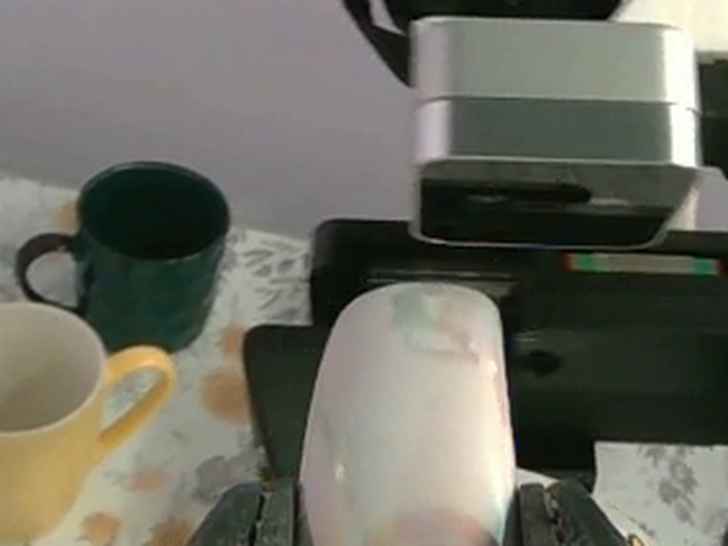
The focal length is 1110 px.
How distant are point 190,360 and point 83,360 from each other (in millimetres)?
136

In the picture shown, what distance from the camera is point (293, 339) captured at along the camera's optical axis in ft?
0.662

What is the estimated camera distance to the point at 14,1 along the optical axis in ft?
2.438

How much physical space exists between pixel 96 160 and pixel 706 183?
1.467ft

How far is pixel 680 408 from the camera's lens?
22.0 cm

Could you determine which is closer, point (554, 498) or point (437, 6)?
point (554, 498)

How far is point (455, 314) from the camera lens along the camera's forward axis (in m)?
0.108

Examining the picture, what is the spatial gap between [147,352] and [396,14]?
33.5 centimetres

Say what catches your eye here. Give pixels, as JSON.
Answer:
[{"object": "yellow mug", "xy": [21, 416]}, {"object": "dark green mug", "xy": [152, 252]}]

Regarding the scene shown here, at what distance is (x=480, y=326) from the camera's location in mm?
108

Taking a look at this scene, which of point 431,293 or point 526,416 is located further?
point 526,416

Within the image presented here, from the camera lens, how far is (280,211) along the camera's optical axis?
0.838 m

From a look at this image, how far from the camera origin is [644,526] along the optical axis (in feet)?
2.160

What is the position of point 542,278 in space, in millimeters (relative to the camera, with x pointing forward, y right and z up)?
(209, 33, -1)

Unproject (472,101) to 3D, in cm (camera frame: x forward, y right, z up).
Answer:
(16.0, 1.6, 2.5)

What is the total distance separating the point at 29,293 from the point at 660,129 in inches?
22.89

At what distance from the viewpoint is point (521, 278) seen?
0.209 meters

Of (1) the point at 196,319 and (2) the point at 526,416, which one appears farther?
(1) the point at 196,319
